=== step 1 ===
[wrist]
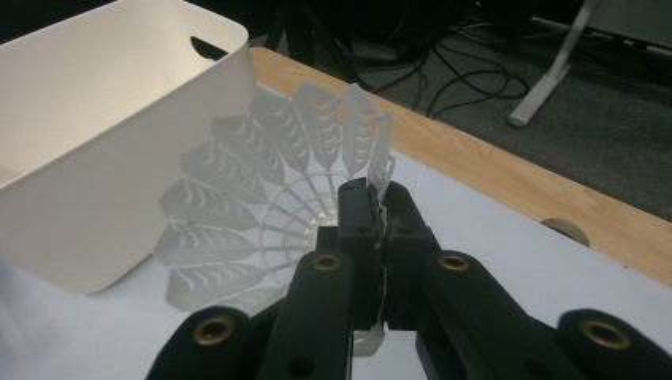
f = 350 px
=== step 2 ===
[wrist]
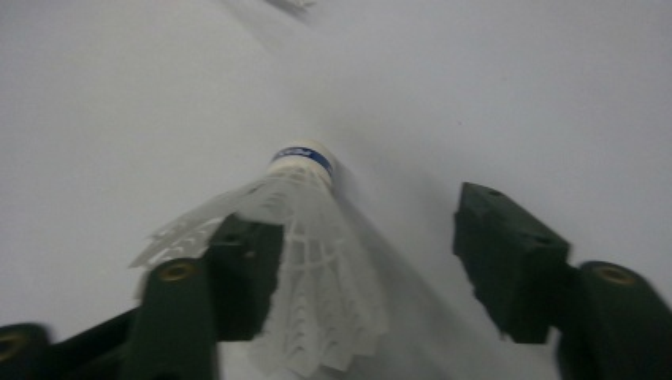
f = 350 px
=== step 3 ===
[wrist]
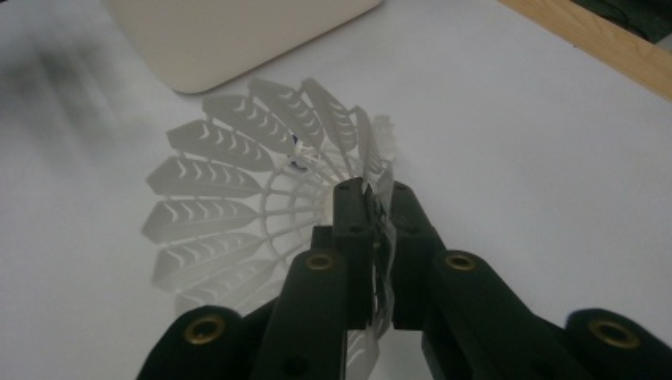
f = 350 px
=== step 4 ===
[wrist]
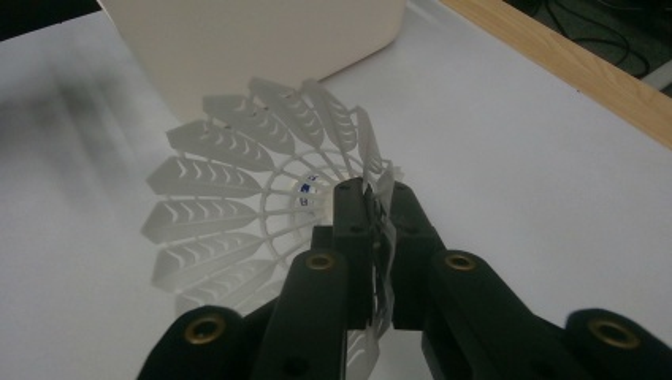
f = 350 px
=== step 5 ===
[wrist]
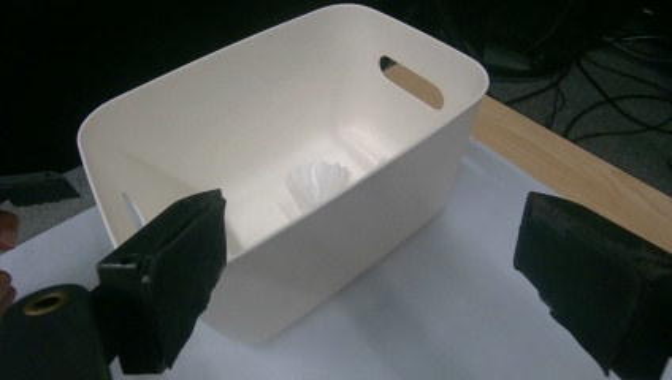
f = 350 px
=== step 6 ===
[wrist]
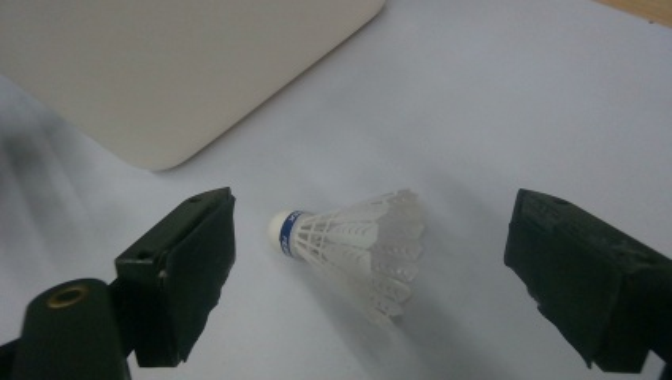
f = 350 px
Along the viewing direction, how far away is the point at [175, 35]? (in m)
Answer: 0.17m
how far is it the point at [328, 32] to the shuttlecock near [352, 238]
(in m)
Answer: 0.16m
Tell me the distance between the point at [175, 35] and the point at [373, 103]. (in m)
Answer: 0.13m
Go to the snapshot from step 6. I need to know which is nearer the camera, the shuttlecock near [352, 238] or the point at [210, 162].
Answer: the shuttlecock near [352, 238]
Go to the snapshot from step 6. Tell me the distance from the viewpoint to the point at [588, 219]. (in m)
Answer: 0.08m
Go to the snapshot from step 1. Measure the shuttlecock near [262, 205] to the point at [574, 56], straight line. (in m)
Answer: 1.95m
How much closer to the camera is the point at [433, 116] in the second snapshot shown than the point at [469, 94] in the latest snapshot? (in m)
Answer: 0.07m
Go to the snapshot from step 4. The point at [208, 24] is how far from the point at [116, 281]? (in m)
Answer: 0.18m
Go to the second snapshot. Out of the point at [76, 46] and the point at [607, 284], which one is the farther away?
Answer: the point at [76, 46]
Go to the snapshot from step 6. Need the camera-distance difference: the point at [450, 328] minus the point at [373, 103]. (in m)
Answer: -0.07m
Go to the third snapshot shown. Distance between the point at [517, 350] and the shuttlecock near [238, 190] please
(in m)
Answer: 0.12m
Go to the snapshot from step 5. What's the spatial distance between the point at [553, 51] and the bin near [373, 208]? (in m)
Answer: 1.51m
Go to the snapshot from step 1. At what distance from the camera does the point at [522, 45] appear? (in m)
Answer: 1.68m
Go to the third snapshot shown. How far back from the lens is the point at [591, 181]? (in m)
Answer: 0.25m
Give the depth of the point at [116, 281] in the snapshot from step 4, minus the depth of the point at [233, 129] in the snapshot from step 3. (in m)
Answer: 0.10m
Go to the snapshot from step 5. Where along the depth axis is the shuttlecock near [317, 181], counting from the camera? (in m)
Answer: 0.37m
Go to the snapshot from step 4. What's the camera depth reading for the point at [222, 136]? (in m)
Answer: 0.14m
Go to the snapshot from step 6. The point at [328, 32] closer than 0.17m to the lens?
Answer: nope
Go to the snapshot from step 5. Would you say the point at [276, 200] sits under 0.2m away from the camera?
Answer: nope
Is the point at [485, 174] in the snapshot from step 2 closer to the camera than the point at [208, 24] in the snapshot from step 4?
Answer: yep
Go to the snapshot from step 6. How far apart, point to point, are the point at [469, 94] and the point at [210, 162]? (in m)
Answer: 0.19m
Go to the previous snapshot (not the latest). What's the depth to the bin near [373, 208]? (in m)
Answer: 0.22m
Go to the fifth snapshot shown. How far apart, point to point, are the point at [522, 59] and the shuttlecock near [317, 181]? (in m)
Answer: 1.51m
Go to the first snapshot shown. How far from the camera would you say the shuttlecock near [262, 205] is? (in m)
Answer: 0.17m
